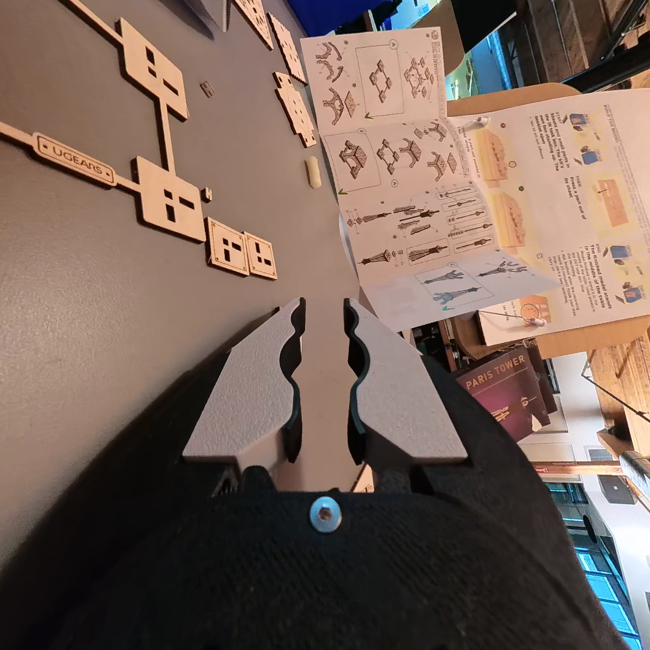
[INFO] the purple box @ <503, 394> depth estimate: 28.9 cm
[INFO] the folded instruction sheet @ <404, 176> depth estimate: 30.6 cm
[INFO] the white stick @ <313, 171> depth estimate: 23.9 cm
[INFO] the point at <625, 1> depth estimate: 313.5 cm
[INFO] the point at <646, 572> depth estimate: 440.9 cm
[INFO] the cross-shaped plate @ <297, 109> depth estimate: 24.8 cm
